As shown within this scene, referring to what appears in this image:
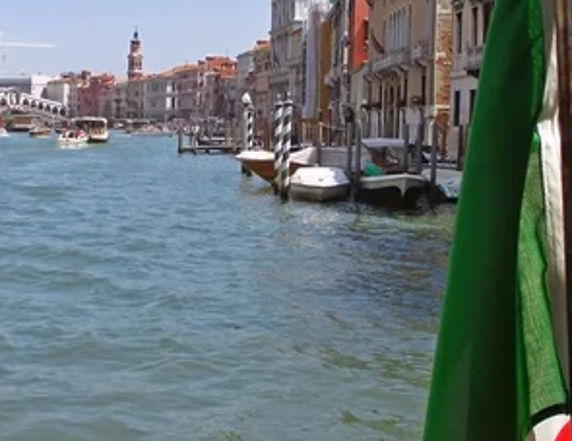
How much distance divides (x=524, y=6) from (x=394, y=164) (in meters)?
26.5

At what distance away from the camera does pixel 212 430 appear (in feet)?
20.0

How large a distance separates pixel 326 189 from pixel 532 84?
22.4 meters

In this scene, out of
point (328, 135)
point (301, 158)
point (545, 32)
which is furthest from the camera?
point (328, 135)

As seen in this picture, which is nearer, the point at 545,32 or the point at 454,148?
the point at 545,32

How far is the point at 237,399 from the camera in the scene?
6.78 metres

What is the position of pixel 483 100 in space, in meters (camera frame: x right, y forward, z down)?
(0.29, 1.68, -0.18)

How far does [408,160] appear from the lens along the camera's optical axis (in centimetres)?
2612

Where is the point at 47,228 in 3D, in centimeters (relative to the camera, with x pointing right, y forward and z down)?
(-371, 1750, 12)

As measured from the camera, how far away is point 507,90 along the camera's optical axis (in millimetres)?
1645

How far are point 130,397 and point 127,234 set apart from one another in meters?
10.3

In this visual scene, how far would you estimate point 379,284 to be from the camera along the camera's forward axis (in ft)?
39.5

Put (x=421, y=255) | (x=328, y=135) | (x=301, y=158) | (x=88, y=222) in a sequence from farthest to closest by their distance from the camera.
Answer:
1. (x=328, y=135)
2. (x=301, y=158)
3. (x=88, y=222)
4. (x=421, y=255)

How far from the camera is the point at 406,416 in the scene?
643 cm

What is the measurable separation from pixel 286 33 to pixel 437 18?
40.0m

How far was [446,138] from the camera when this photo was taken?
30337mm

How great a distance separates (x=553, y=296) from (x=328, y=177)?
22.5m

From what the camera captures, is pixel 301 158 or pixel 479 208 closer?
pixel 479 208

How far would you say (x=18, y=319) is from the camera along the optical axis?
9363 millimetres

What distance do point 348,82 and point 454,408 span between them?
150ft

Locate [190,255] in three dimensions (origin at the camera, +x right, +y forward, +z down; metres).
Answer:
(-1.22, 14.51, 0.45)

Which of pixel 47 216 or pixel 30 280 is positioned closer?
pixel 30 280

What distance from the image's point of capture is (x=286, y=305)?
1041cm
